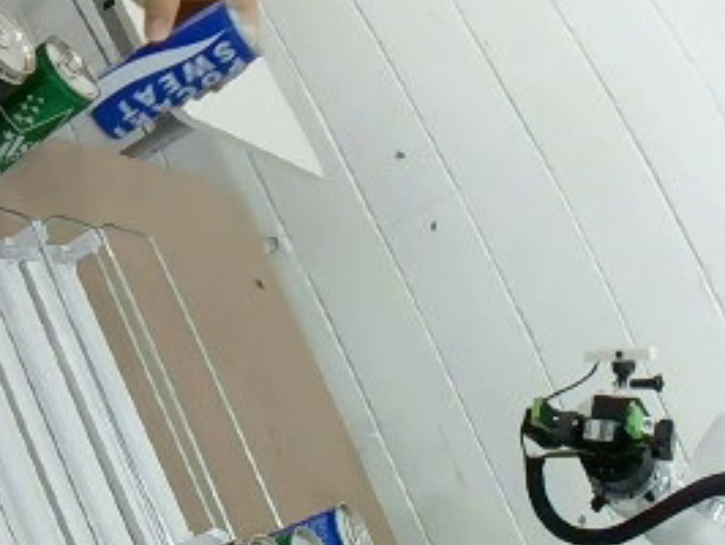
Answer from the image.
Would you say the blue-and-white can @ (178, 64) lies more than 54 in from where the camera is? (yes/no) no
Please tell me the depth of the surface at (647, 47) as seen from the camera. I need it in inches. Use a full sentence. The range from the camera to the surface at (647, 47) is 76.2 in.
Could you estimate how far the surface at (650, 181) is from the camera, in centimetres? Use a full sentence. Seen from the camera, the surface at (650, 181) lies at a depth of 191.7 cm.
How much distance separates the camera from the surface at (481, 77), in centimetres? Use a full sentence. The distance between the lens and the surface at (481, 77) is 203.5 cm.
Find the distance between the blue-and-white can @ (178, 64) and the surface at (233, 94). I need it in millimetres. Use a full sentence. As the crow flies, the blue-and-white can @ (178, 64) to the surface at (233, 94) is 823 mm.
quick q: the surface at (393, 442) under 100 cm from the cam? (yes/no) no
